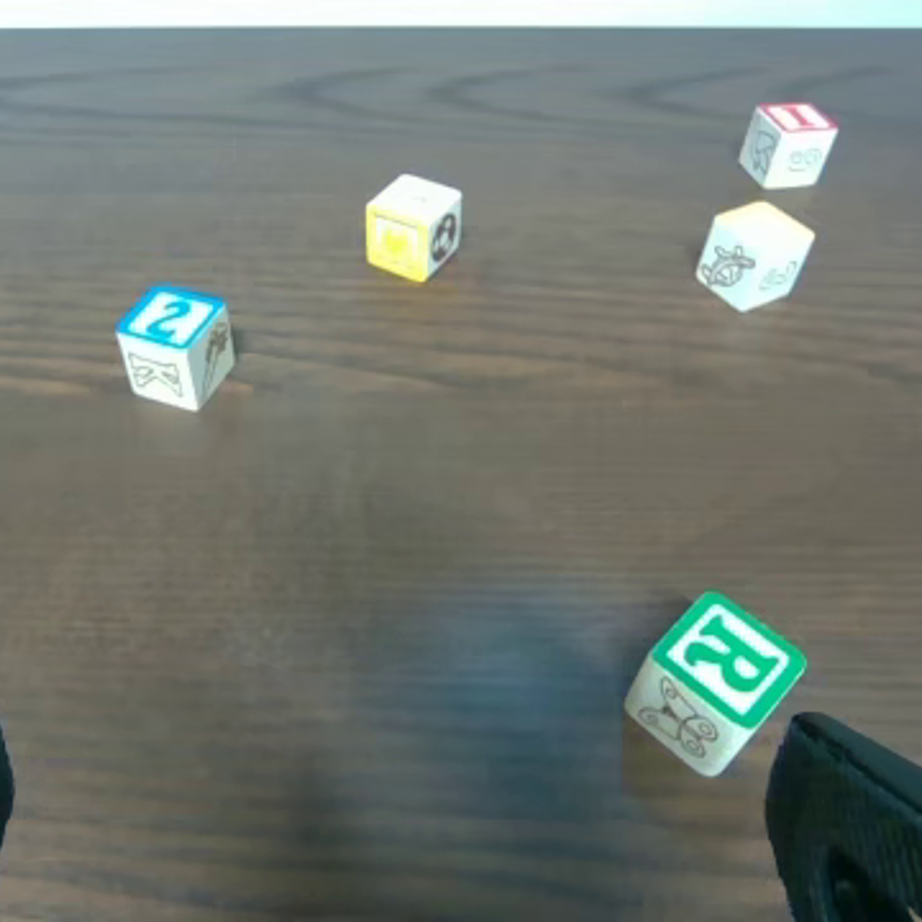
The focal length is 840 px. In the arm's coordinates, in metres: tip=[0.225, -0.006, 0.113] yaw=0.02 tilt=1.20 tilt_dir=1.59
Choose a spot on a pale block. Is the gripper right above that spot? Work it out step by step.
Pale block: at (175, 334)
Going straight down, the gripper lands: below the picture
Offset right in the picture ≈ -0.071 m
Offset up in the picture ≈ 0.185 m
Picture right, in the arm's axes = (cos(yaw), sin(yaw)) = (cos(0.02), sin(0.02)) = (1.000, 0.020)
Picture up, in the arm's axes = (-sin(yaw), cos(yaw)) = (-0.020, 1.000)
Move = offset right × picture right + offset up × picture up = -0.071 × (1.000, 0.020) + 0.185 × (-0.020, 1.000) = (-0.075, 0.184) m
Target = tip + move = (0.225, -0.006) + (-0.075, 0.184) = (0.150, 0.178) m
Distance to move = √((-0.075)² + 0.184²) = 0.199 m
Lined up (within 0.02 m)? 0.199 ≥ 0.02, so no
